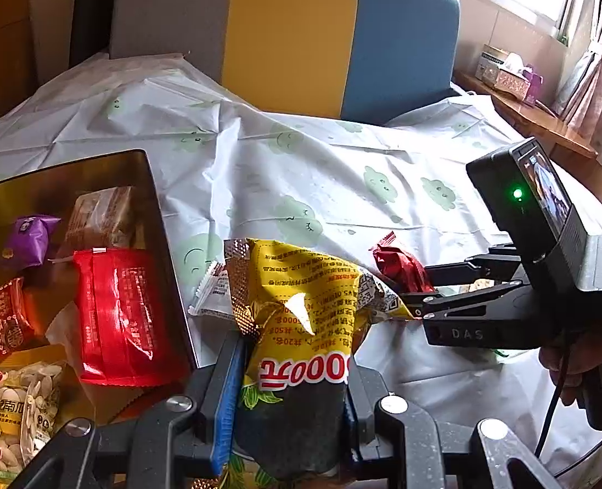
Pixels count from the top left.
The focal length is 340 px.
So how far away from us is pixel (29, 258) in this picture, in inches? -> I'd estimate 8.3in.
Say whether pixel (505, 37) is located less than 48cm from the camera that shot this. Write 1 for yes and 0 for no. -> 0
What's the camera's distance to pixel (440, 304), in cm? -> The depth is 20.6cm.
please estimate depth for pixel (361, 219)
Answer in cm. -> I'd say 34.5cm.
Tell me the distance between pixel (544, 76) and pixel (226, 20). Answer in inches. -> Estimated: 62.6in.
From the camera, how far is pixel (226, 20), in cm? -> I'd estimate 82.0cm.
